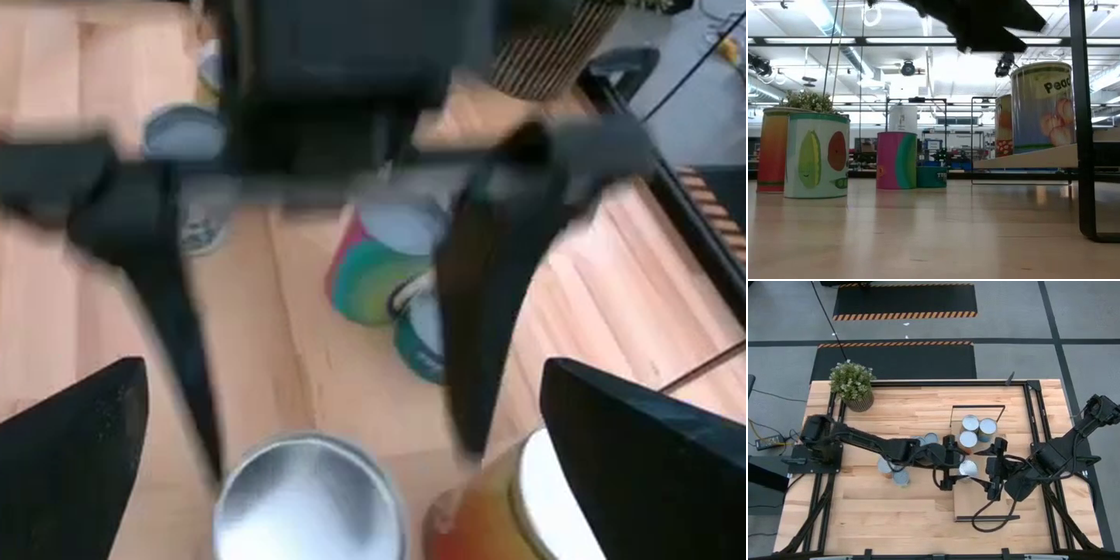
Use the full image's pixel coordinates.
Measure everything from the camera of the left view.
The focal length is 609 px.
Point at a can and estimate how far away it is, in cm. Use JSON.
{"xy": [306, 519], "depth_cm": 21.2}
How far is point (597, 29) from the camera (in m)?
0.571
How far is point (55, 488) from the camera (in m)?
0.072
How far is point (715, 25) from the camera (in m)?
2.881
